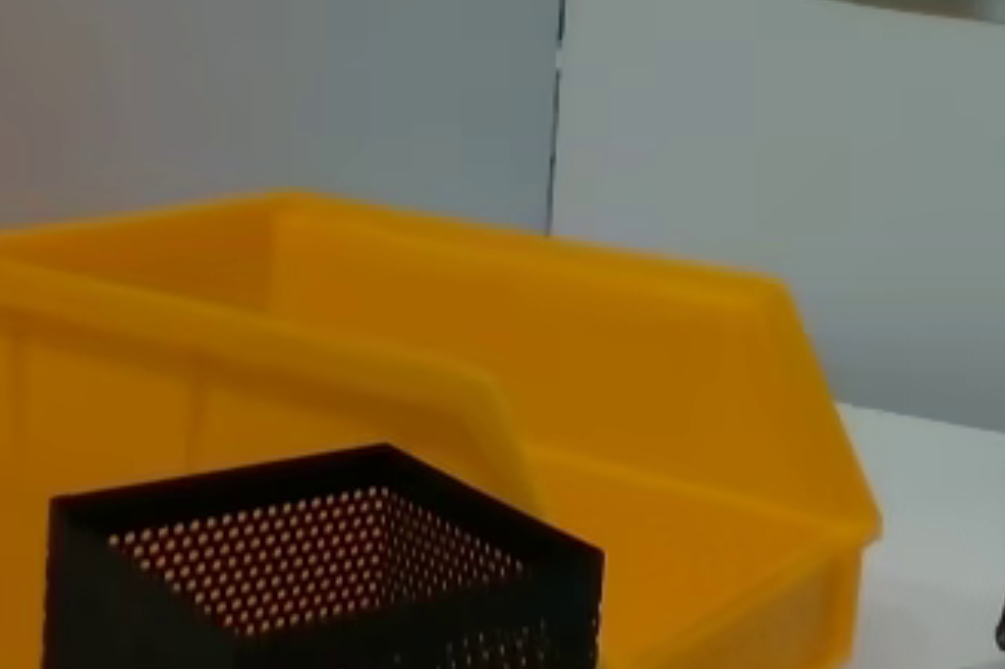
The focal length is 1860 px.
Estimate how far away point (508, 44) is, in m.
0.863
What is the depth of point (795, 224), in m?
0.902
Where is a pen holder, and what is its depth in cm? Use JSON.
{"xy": [325, 643], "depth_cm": 28.3}
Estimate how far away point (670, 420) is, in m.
0.516
